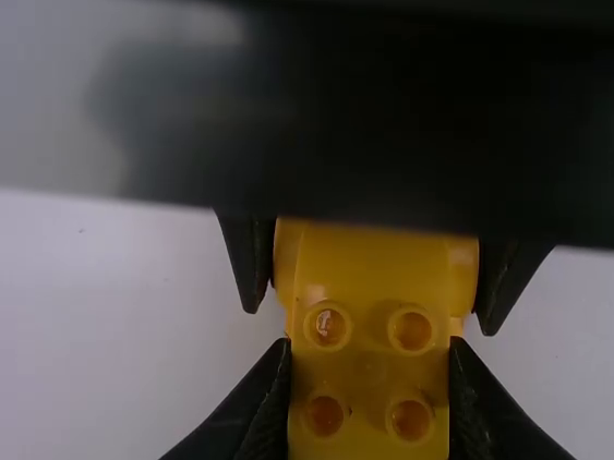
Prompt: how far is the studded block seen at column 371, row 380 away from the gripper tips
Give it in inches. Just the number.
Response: 0.6

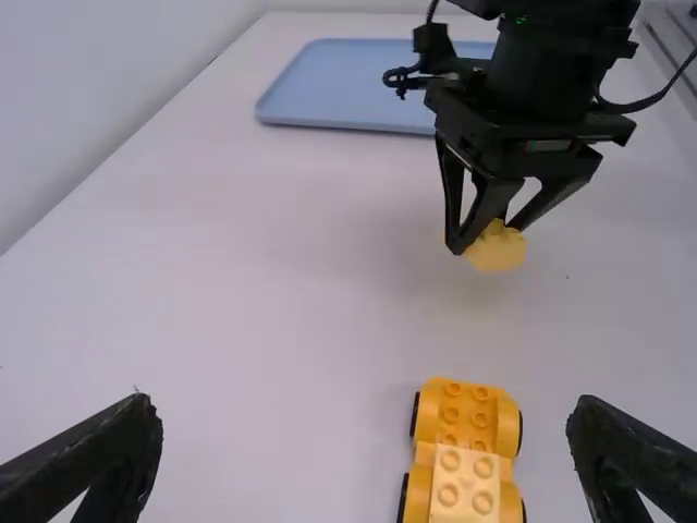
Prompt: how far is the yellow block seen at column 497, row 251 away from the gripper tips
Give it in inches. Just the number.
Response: 8.1

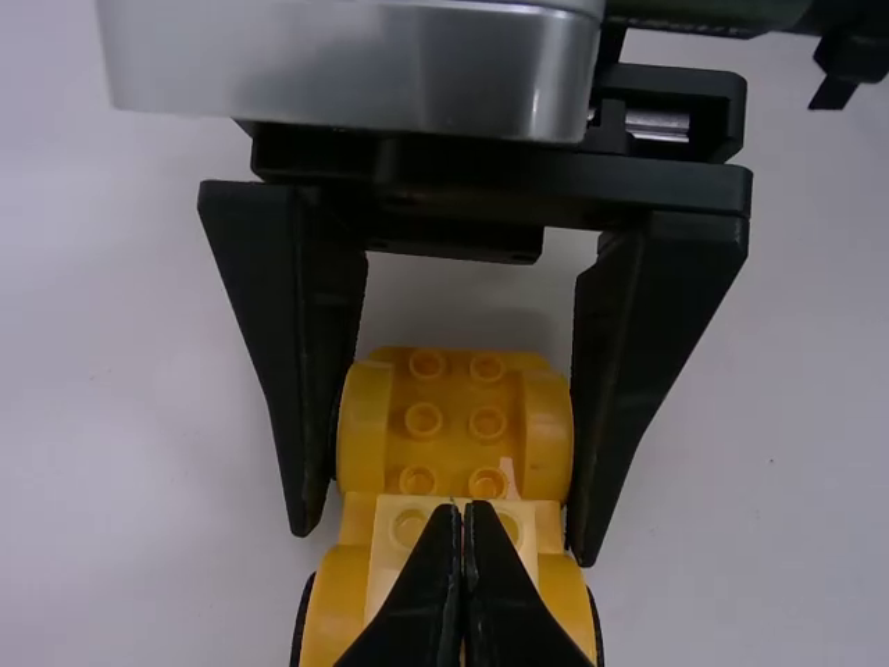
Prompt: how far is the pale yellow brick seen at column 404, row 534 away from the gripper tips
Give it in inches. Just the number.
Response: 0.5

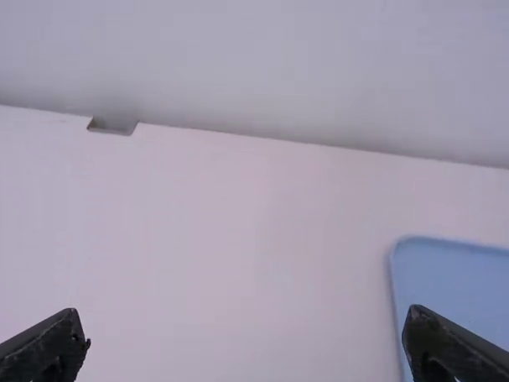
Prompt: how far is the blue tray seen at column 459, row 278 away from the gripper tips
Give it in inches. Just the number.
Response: 12.6

